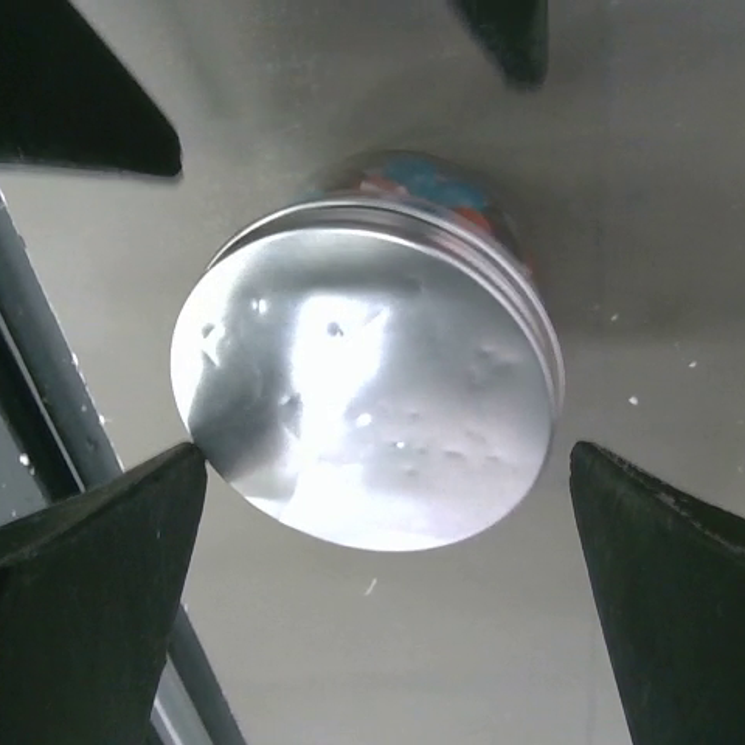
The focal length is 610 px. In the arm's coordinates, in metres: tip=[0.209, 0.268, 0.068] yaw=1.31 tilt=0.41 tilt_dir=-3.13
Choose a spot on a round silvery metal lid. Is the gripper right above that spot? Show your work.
Round silvery metal lid: at (362, 388)
Spot straight below the gripper: (386, 460)
Error right in the image ≈ -0.002 m
Error up in the image ≈ 0.027 m
Image right, in the arm's axes = (cos(yaw), sin(yaw)) = (cos(1.31), sin(1.31)) = (0.258, 0.966)
Image up, in the arm's axes = (-sin(yaw), cos(yaw)) = (-0.966, 0.258)
Move = error right × image right + error up × image up = -0.002 × (0.258, 0.966) + 0.027 × (-0.966, 0.258) = (-0.027, 0.005) m
Target = tip + move = (0.209, 0.268) + (-0.027, 0.005) = (0.182, 0.273) m
Distance to move = √((-0.027)² + 0.005²) = 0.027 m
Lined up (within 0.02 m)? 0.027 ≥ 0.02, so no
